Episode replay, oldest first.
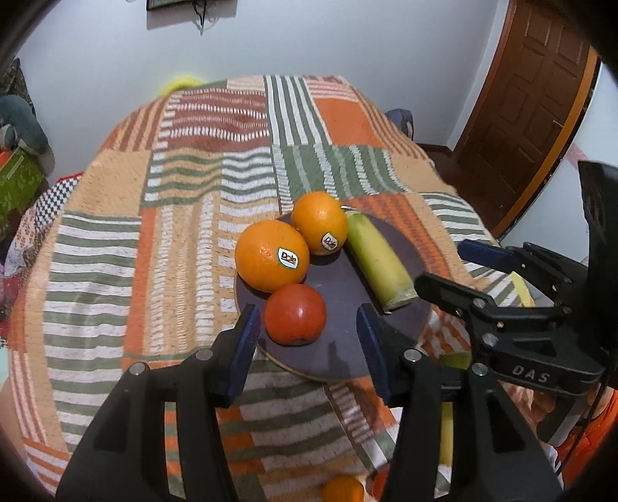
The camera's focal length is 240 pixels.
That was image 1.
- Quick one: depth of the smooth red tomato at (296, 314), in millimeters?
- 169 mm
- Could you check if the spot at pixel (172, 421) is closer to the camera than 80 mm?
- no
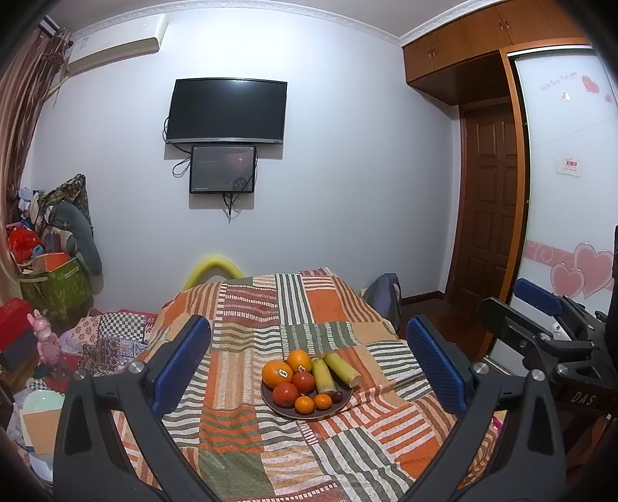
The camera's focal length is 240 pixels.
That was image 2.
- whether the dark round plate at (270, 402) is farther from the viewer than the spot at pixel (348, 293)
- no
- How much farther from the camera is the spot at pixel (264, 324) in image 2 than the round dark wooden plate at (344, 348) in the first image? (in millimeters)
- 483 mm
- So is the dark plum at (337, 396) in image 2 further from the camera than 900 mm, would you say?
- no
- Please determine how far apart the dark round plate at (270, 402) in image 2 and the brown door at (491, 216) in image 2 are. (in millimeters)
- 2124 mm
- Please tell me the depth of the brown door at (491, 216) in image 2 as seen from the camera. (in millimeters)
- 1606 mm
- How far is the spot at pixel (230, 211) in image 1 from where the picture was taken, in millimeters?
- 271 mm
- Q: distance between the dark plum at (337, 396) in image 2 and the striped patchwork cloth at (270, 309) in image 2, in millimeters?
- 398 mm
